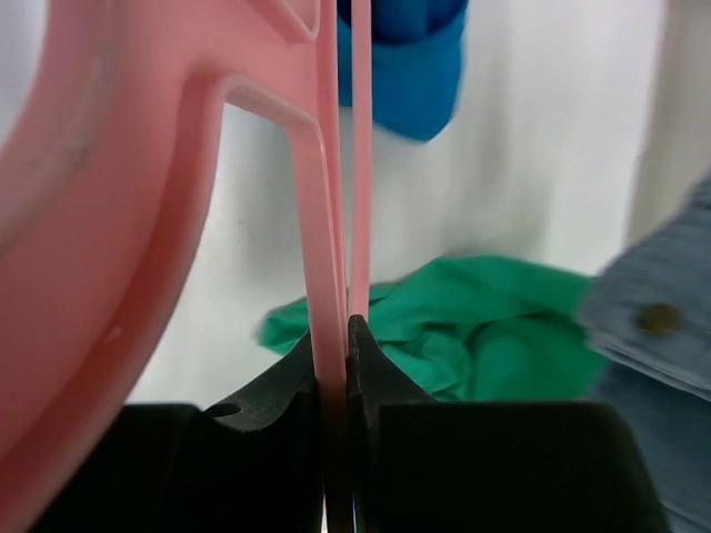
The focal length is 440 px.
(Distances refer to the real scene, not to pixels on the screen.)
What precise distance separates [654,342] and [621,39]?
0.469 meters

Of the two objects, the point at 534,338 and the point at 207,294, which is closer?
the point at 207,294

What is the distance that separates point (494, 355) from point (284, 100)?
0.436 metres

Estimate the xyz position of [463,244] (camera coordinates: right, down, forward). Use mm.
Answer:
(111, -26, 461)

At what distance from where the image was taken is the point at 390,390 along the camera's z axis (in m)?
0.083

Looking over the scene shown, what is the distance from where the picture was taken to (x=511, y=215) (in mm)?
485

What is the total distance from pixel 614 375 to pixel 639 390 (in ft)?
0.045

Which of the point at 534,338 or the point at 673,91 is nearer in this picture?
the point at 534,338

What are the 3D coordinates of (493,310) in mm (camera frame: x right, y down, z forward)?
(148, 44, 476)

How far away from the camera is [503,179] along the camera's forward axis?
464 mm

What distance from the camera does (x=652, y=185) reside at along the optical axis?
23.56 inches

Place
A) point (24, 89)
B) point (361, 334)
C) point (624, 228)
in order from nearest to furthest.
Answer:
1. point (361, 334)
2. point (24, 89)
3. point (624, 228)

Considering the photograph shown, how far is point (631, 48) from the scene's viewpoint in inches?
20.05

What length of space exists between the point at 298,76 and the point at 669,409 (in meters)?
0.193

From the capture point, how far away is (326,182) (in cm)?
8.7

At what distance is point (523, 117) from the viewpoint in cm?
45.4

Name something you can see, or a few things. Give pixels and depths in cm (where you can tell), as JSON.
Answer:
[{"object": "green shirt", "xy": [478, 322], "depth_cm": 48.5}, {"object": "pink hanger", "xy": [112, 222]}, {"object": "blue t-shirt", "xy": [411, 67]}, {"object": "button", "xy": [656, 322], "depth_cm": 18.1}]

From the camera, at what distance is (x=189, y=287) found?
33.5cm
